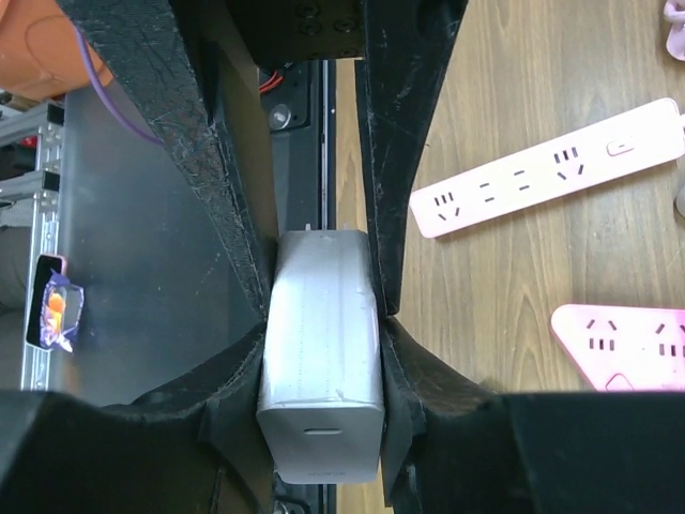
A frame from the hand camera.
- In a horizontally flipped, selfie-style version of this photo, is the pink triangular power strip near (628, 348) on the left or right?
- left
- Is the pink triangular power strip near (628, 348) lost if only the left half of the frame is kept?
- yes
